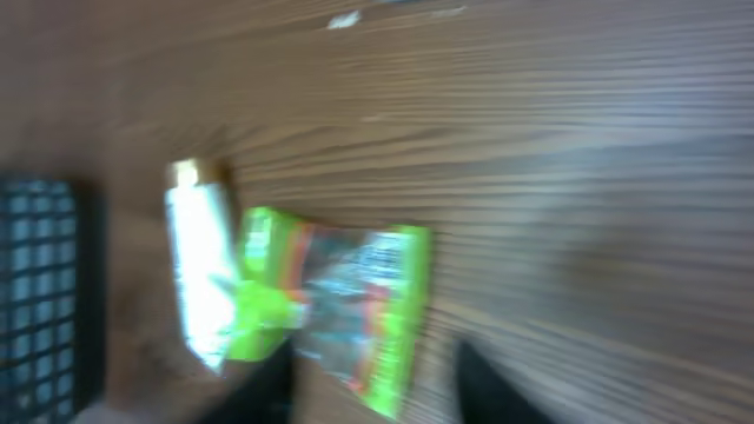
**Question:** would 6.8 cm of forward travel leave the gripper short of the green snack bag at (333, 284)
**Answer:** Yes

**Question:** Give the lateral move that would center the gripper on the green snack bag at (333, 284). (in cm)
**Answer:** 3.1 cm to the left

